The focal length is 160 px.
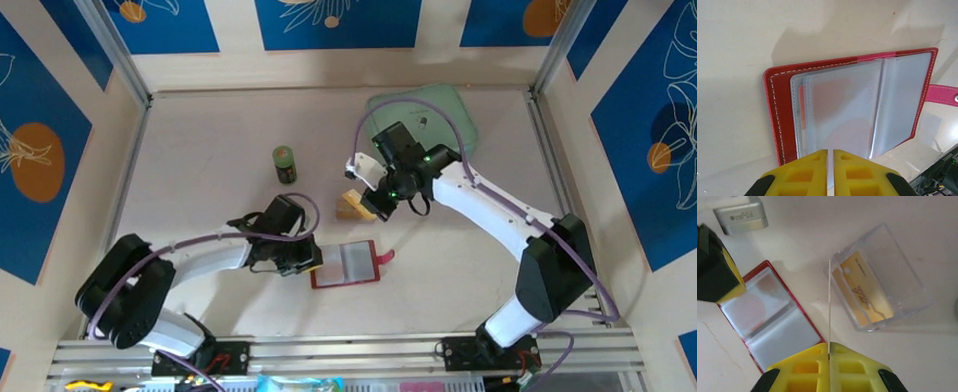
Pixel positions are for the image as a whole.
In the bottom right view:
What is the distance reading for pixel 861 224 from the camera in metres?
0.239

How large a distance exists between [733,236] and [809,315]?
174 mm

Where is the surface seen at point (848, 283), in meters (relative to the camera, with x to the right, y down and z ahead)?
(0.029, -0.014, 0.214)

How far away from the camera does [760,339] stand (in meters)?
0.230

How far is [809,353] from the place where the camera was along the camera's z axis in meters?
0.076

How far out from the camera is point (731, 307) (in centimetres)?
23.7

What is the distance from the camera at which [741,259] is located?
0.816 ft

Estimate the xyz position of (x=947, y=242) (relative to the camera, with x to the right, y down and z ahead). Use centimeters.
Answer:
(17.4, -7.4, 22.8)

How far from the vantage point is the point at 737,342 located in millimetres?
242

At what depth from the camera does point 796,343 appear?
226 mm

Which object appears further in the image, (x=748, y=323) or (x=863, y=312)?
(x=748, y=323)

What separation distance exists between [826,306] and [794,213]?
151 millimetres

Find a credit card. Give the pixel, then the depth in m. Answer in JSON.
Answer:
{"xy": [873, 303], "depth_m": 0.193}

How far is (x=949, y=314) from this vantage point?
8.71 inches

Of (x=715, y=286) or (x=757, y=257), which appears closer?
(x=715, y=286)

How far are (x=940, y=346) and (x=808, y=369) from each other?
0.224m

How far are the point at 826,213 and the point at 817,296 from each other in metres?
0.128
